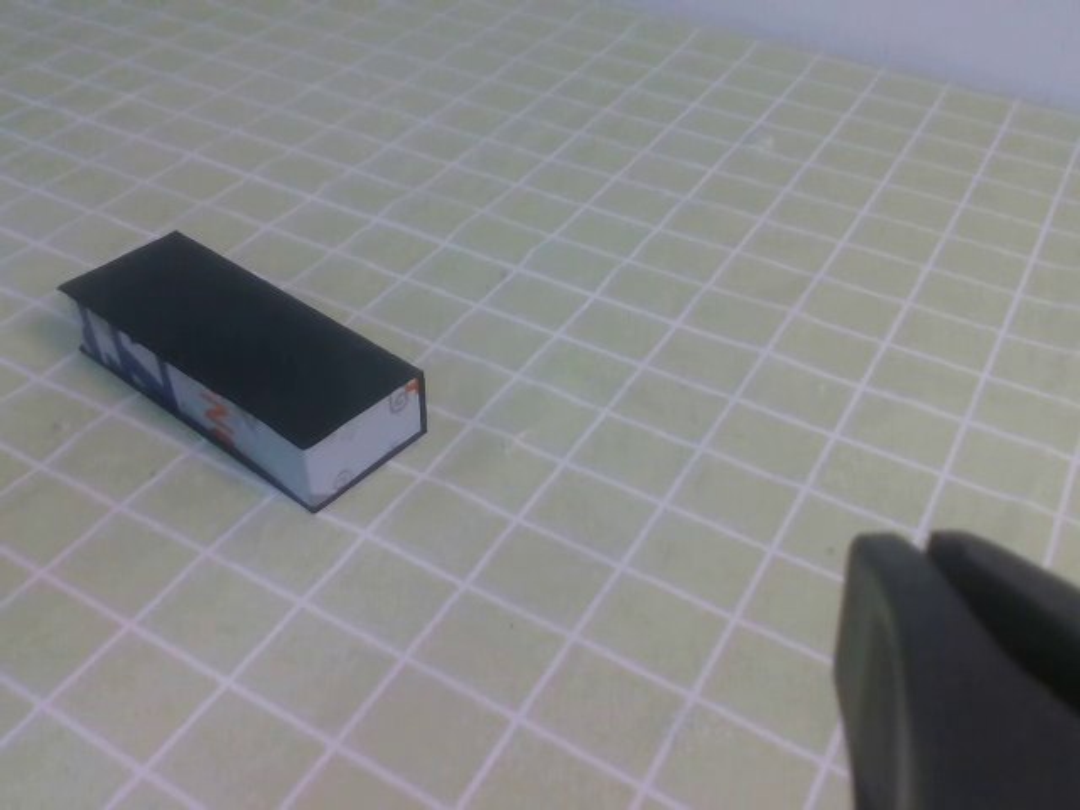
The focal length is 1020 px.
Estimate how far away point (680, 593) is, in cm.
41.7
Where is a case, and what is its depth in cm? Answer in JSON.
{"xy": [237, 346], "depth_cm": 45.3}
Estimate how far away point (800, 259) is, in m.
0.607
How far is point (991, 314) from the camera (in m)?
0.561
